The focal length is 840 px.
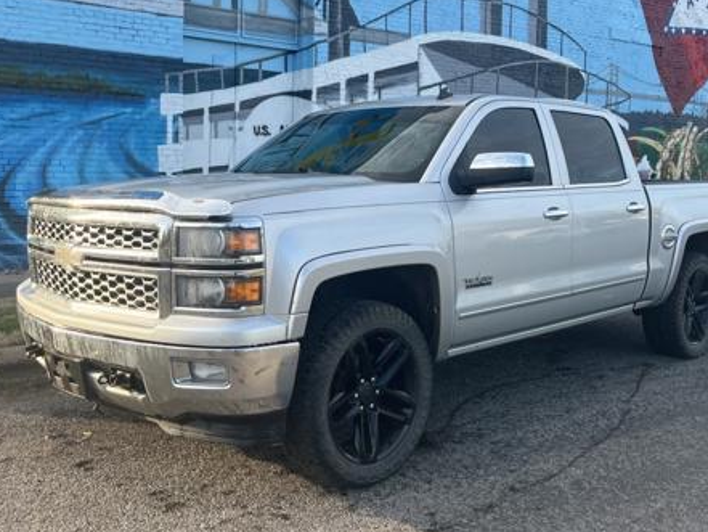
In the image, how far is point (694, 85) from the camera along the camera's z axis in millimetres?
18616

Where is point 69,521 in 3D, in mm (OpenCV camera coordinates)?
(-1226, 1101, 3632)

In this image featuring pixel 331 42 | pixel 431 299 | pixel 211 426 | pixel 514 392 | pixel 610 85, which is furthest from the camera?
pixel 610 85

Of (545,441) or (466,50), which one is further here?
(466,50)

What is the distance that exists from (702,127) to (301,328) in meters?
17.7

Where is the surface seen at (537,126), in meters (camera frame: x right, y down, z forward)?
(1.15, -0.88, 5.24)

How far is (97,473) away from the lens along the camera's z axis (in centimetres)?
414

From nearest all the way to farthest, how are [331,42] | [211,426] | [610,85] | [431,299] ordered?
[211,426]
[431,299]
[331,42]
[610,85]

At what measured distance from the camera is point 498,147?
4905 millimetres

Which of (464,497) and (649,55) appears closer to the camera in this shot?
(464,497)

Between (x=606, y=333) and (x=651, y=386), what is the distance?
1731 millimetres

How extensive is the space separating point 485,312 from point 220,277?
5.68 feet

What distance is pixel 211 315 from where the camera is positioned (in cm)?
348

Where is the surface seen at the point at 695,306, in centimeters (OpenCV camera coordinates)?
(275, 32, 675)

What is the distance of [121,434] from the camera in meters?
4.65

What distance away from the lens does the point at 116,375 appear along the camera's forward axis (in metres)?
3.65

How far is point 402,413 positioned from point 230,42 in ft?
27.8

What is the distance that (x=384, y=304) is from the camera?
405 centimetres

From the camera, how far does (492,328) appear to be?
4727mm

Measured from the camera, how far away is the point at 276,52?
12013mm

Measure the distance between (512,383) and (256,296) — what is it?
2.95m

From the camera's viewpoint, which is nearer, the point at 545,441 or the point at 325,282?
the point at 325,282

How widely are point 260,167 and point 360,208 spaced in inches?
55.8
